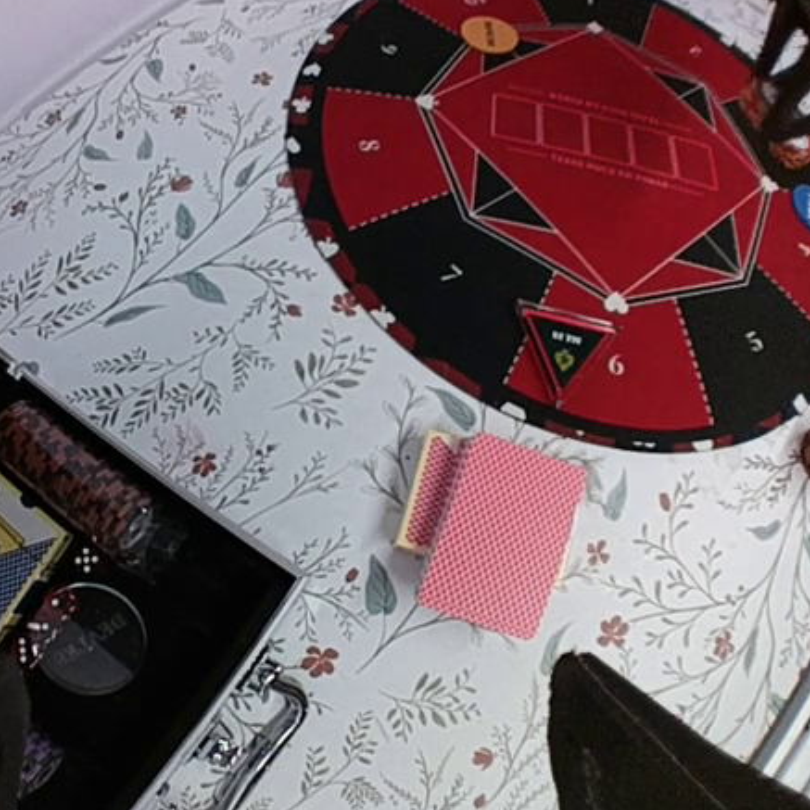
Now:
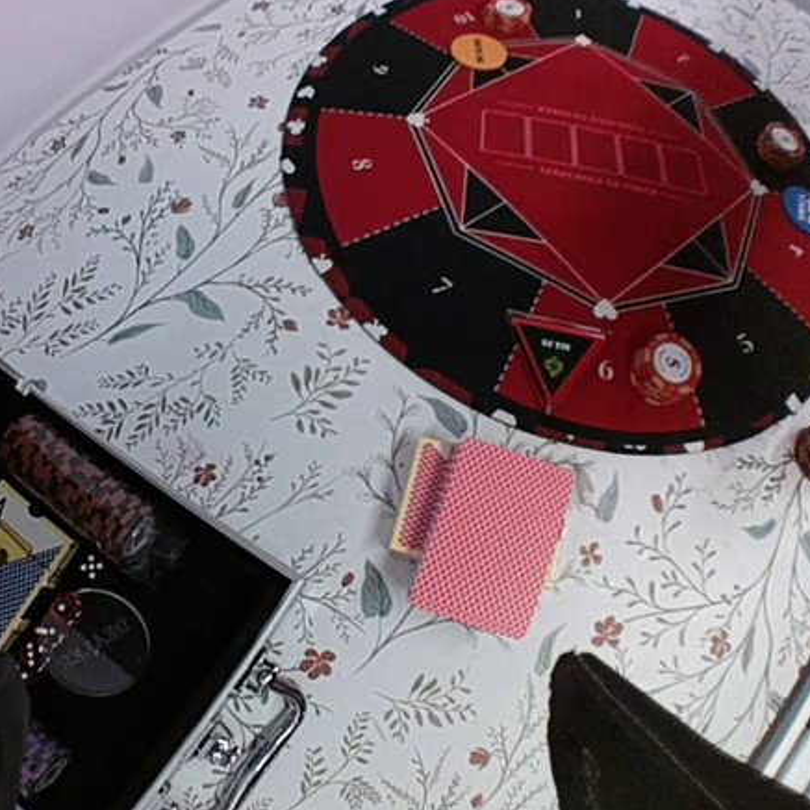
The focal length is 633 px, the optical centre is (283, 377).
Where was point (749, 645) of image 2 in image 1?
[752, 647]
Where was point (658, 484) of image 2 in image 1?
[667, 483]
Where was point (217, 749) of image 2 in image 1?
[218, 750]
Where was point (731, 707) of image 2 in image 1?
[732, 708]
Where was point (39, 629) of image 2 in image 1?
[32, 624]
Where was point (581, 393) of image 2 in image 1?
[591, 388]
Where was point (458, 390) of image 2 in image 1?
[467, 381]
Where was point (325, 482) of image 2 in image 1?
[329, 474]
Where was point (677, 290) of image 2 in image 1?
[688, 285]
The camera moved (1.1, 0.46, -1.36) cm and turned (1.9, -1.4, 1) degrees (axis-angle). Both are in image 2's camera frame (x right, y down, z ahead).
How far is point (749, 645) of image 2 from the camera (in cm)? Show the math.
Match in image 1: (752, 647)
Lens distortion: too large to triangulate
Estimated depth ≈ 28.0 cm
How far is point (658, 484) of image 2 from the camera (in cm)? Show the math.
Match in image 1: (667, 483)
Lens distortion: too large to triangulate
Estimated depth ≈ 32.8 cm
